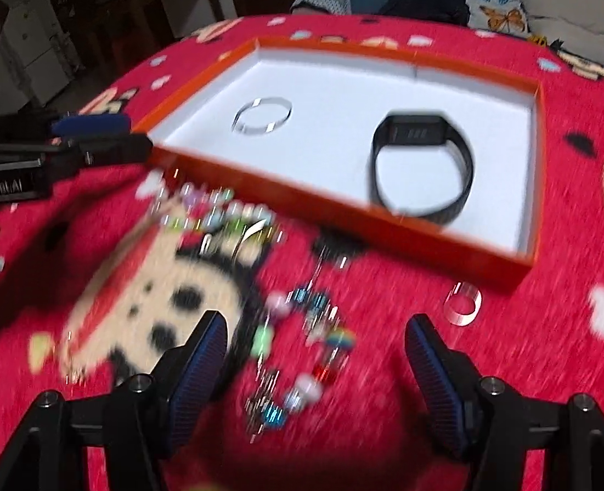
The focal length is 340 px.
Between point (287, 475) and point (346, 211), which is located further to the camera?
point (346, 211)

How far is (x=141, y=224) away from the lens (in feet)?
0.73

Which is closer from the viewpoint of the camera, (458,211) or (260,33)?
(458,211)

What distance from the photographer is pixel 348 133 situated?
0.24 meters

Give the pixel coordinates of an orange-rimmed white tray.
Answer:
(344, 216)

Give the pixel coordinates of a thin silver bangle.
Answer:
(262, 116)

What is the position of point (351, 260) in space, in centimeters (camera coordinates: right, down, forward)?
(2.7, 0.8, 17.8)

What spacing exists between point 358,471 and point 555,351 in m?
0.11

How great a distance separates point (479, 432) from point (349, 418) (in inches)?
2.99

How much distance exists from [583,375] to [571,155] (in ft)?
0.56

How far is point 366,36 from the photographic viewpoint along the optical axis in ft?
1.20

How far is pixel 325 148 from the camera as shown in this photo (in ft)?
0.77

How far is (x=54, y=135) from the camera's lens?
0.578 ft

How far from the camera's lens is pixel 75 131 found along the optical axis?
7.25 inches

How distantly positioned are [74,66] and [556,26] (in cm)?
494.9

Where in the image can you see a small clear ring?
(462, 304)

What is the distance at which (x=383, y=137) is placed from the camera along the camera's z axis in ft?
0.70

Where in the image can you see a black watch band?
(421, 167)

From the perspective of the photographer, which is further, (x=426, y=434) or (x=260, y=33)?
(x=260, y=33)

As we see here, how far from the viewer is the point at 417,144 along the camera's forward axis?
21.4 centimetres

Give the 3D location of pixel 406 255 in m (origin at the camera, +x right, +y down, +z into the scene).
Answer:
(0.055, 0.006, 0.171)
